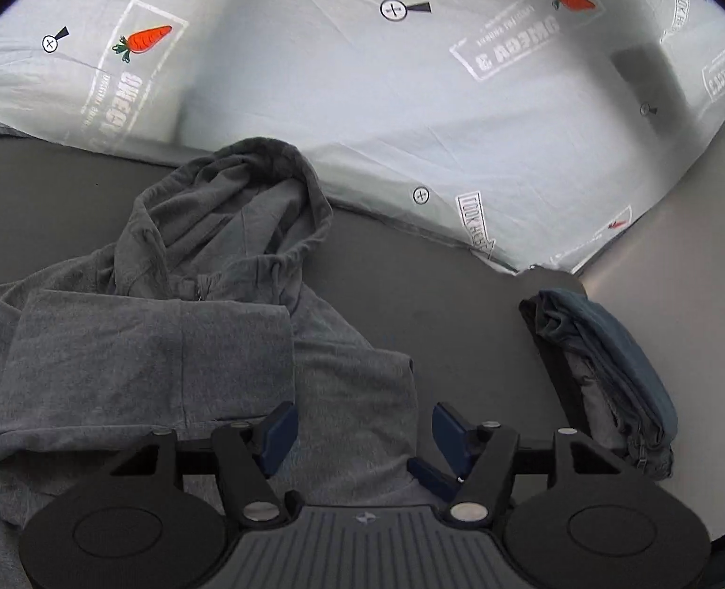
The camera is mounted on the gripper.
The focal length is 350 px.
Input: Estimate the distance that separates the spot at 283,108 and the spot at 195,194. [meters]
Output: roughly 0.155 m
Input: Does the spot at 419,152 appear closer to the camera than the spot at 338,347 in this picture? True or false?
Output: false
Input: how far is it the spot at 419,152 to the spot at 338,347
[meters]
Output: roughly 0.335 m
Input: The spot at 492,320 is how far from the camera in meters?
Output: roughly 0.502 m
